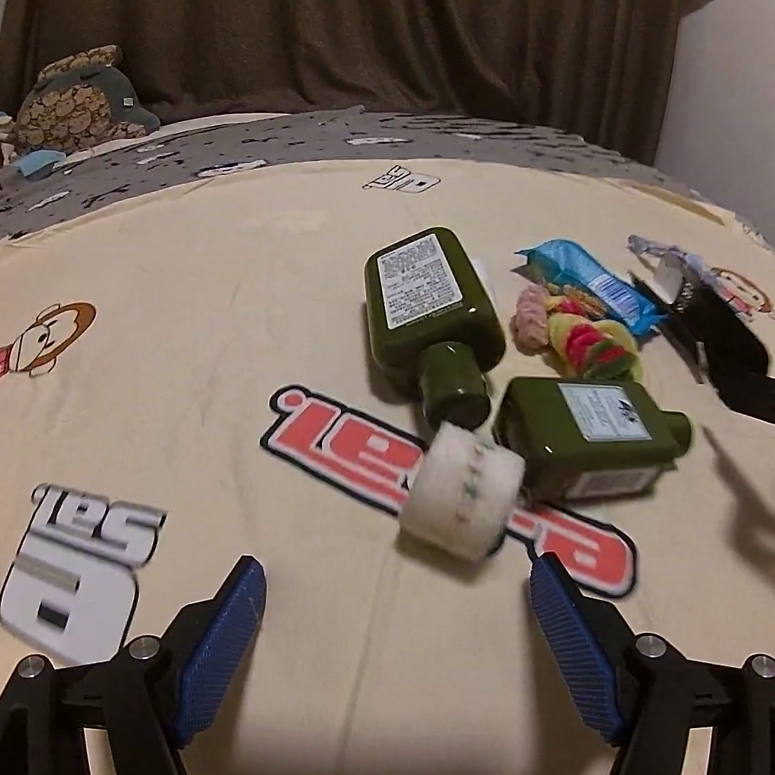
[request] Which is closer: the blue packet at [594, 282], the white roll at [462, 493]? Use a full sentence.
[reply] Of the two, the blue packet at [594, 282] and the white roll at [462, 493], the one nearest the camera is the white roll.
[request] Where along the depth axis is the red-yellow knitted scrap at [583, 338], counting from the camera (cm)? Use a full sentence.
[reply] From the lens, the red-yellow knitted scrap at [583, 338] is about 17.3 centimetres away.
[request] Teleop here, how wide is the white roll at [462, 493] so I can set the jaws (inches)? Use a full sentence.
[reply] The width across the white roll at [462, 493] works out to 1.1 inches.
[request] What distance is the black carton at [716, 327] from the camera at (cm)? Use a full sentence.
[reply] The distance between the lens and the black carton at [716, 327] is 18.8 centimetres.
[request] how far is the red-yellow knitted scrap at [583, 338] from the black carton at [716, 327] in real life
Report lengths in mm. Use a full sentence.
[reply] The black carton at [716, 327] and the red-yellow knitted scrap at [583, 338] are 101 millimetres apart.
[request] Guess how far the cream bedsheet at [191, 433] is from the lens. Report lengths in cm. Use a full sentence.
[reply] The camera sees the cream bedsheet at [191, 433] at a depth of 15.4 centimetres.
